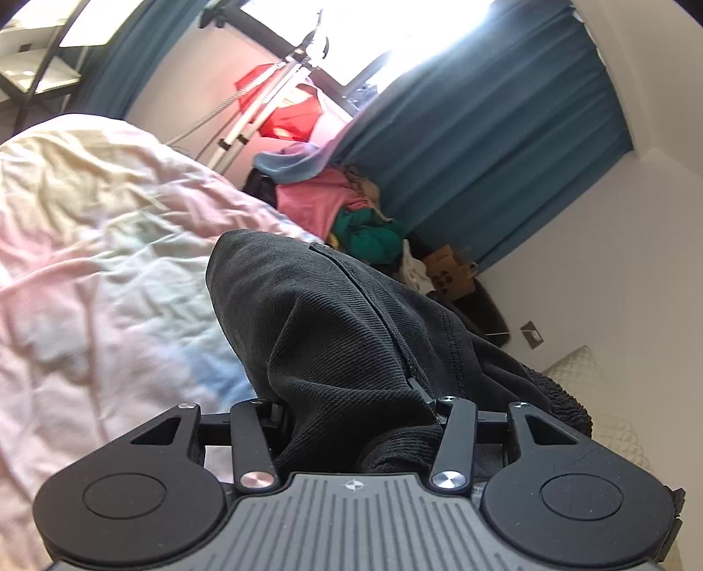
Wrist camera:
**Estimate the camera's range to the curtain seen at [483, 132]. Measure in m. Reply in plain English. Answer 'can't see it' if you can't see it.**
From the viewpoint of this photo, the curtain seen at [483, 132] is 1.53 m away.

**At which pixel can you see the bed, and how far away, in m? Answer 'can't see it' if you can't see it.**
[110, 264], 0.33 m

